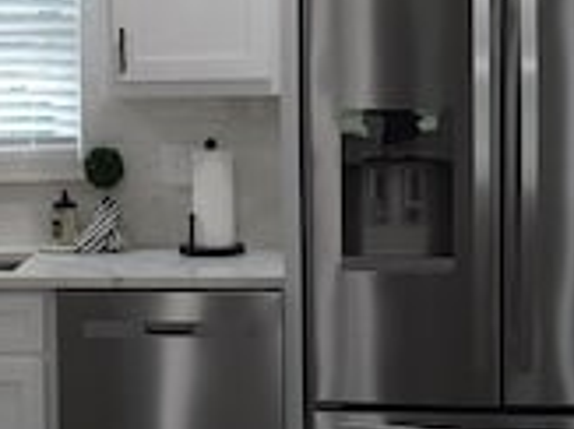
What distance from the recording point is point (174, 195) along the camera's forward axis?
4129 mm

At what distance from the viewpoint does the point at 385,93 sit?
324 centimetres

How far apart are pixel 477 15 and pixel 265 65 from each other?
2.25ft

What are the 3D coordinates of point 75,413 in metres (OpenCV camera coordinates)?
(-0.52, 0.49, 3.58)

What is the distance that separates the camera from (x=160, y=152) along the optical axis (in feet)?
13.5

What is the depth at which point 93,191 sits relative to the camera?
413 centimetres

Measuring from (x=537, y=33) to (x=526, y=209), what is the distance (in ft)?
1.26

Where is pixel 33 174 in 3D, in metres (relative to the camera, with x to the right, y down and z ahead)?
(-0.73, -0.12, 4.12)

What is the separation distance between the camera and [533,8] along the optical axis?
317cm

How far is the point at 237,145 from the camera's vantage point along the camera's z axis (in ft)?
13.5

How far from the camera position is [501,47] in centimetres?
320

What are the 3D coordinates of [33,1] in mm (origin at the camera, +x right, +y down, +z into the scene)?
(-725, -609, 4094)

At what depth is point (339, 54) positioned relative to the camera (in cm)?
323

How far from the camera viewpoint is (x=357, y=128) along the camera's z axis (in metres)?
3.26

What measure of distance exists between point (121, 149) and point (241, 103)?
364 millimetres

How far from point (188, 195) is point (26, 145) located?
492 millimetres

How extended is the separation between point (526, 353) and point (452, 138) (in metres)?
0.50
